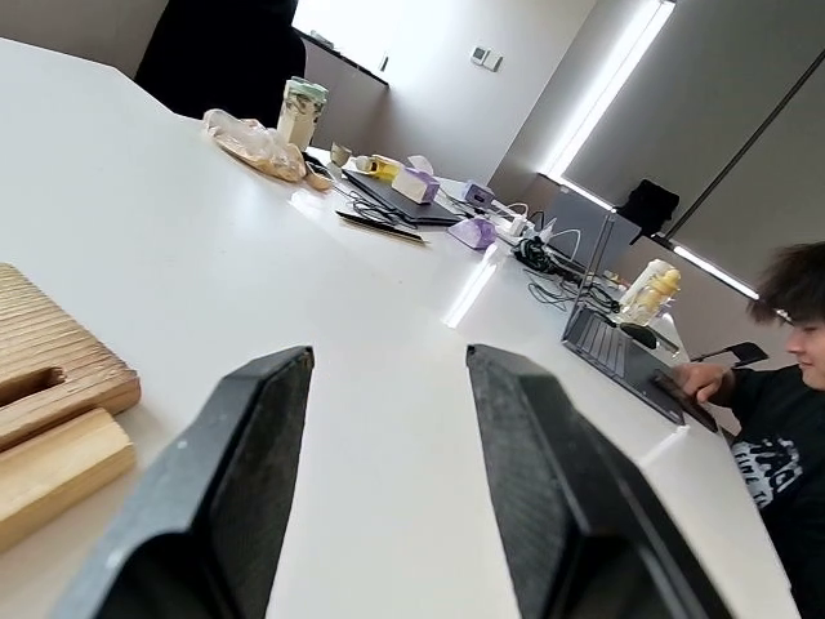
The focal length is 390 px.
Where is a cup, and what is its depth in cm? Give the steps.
Position in the image: (304, 115)
Opposite edges: (282, 106), (317, 120)
Apparent size = √((317 − 282)² + (120 − 106)²) = 38 px
True size ≈ 7.4 cm
Depth = focal length × true size ÷ apparent size = 390 × 7.4 ÷ 38 = 75.9 cm
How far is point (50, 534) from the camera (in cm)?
17.4
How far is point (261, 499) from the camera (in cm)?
6.8
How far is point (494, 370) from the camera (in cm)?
8.2
